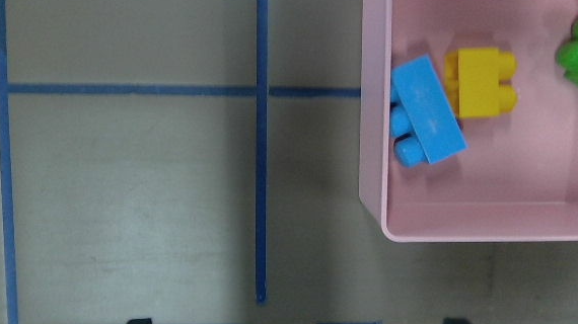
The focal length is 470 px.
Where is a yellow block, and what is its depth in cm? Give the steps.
Pixel: (477, 73)
Edge pixels: (479, 49), (481, 116)
Span in pixels = √((481 - 479)² + (116 - 49)²) = 67 px
Actual span ≈ 6.1 cm
Distance = focal length · actual span / span in pixels = 470 · 6.1 / 67 = 42.8 cm
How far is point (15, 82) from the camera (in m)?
0.435
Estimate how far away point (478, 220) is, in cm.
40.3
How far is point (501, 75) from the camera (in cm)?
43.1
